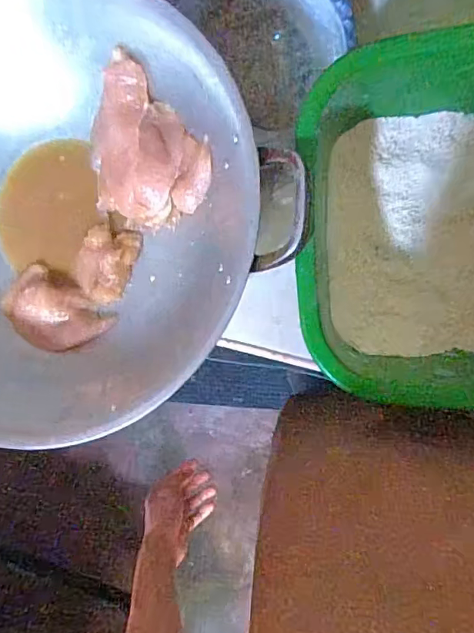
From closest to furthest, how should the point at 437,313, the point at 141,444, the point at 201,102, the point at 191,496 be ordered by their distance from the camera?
the point at 201,102 < the point at 437,313 < the point at 191,496 < the point at 141,444

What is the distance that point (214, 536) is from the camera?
1414mm

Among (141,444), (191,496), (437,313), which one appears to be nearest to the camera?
(437,313)

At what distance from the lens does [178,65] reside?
46.1cm

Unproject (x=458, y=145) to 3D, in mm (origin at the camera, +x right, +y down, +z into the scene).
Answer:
(227, -175, 496)

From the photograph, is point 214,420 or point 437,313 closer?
point 437,313

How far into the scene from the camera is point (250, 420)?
4.639ft

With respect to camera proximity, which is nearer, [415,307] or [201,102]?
[201,102]

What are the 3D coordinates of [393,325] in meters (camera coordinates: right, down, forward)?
(0.164, 0.009, 0.506)

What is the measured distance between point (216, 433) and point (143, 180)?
1045 millimetres

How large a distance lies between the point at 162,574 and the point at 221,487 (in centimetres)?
87.9

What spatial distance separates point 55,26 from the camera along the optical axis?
0.48 metres

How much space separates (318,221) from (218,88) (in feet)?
0.51

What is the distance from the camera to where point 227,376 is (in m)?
0.57

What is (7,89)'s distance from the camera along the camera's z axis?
543 millimetres

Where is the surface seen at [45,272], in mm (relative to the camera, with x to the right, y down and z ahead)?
(-217, -50, 548)

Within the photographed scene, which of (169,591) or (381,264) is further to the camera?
(169,591)

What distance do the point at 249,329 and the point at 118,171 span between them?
0.730 ft

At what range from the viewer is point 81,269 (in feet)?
1.80

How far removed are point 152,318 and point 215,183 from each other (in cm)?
15.2

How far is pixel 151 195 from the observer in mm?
501

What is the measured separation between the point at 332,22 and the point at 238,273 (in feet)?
0.94

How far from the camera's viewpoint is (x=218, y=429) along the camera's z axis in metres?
1.42
